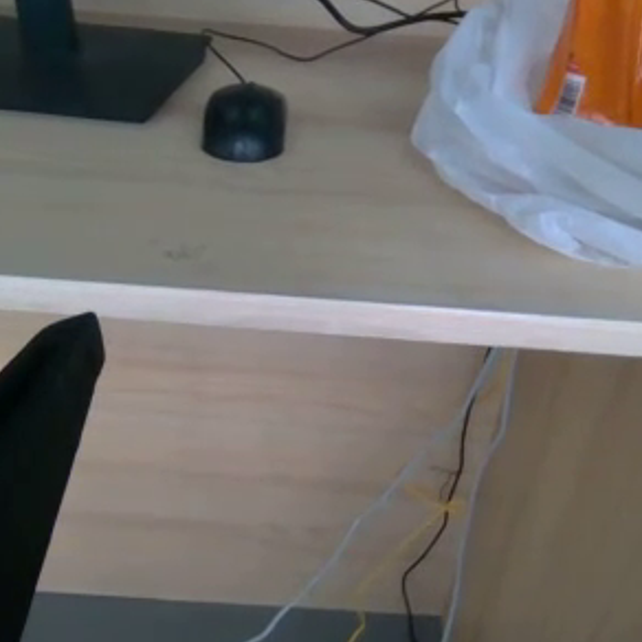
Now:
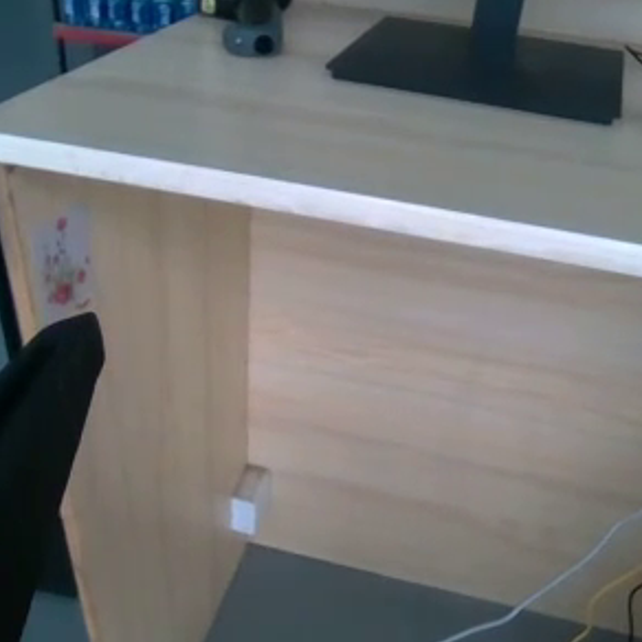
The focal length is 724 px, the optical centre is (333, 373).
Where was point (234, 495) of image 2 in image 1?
out of view
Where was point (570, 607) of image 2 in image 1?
[352, 600]
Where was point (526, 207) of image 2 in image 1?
out of view
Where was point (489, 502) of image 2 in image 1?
[246, 509]
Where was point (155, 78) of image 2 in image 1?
out of view
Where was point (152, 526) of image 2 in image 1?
out of view
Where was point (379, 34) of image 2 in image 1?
out of view
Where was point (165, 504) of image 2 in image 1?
out of view
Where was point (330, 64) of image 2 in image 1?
out of view
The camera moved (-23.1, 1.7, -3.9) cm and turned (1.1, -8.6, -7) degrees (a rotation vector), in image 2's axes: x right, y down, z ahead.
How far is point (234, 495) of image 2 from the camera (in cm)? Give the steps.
Match in image 1: out of view, so can't triangulate
Depth by eye: about 113.7 cm
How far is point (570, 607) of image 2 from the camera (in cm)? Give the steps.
Match in image 1: (352, 600)
Lens distortion: small
Without the rotation = (352, 600) rotated by (-1.1, 8.6, 7) degrees = (433, 626)
Disparity in x = 433 - 570 = -137 px
Pixels from centre = 433 - 333 = 100 px
Depth = (focal length * move right - pixels from centre * move ahead) / disparity = (724 * (-23.1) - 100 * (-3.9)) / (-137) = (-16724.4 - (-390)) / (-137) = -16334.4 / (-137) = 119.2 cm
